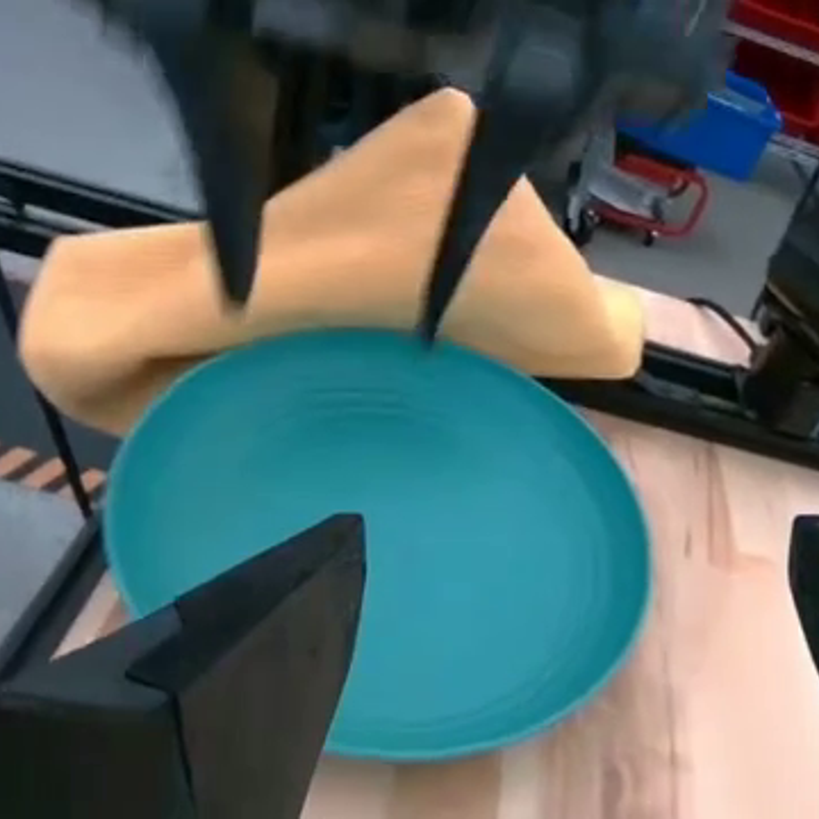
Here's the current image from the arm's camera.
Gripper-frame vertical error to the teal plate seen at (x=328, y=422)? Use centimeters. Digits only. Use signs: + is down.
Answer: 8.9
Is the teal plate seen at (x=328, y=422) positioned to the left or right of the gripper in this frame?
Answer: left
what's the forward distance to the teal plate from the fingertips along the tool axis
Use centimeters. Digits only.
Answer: 27.2
